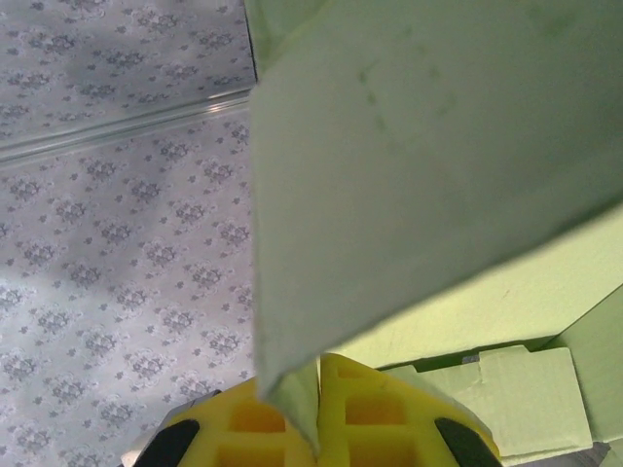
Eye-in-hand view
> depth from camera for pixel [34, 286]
62.5 cm
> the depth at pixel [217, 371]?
63.2 cm
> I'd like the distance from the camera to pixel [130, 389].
61.7 cm
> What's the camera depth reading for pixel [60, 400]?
60.6 cm
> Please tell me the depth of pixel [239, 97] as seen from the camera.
68.1 cm
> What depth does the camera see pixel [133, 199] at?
65.9 cm
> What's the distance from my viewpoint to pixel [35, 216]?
64.0 cm
